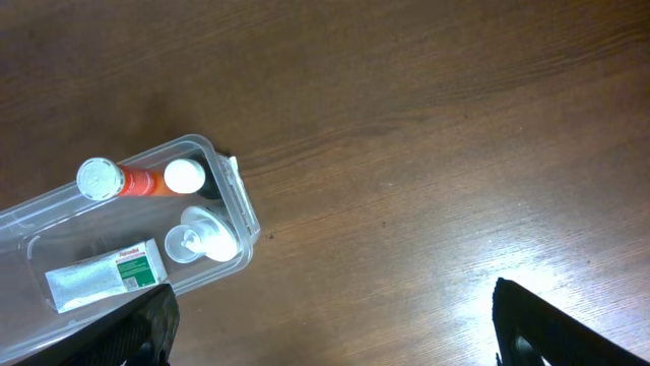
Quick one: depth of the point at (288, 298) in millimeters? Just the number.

399

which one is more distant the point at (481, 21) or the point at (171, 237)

point at (481, 21)

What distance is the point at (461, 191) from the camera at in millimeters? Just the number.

388

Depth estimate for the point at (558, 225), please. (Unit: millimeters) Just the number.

384

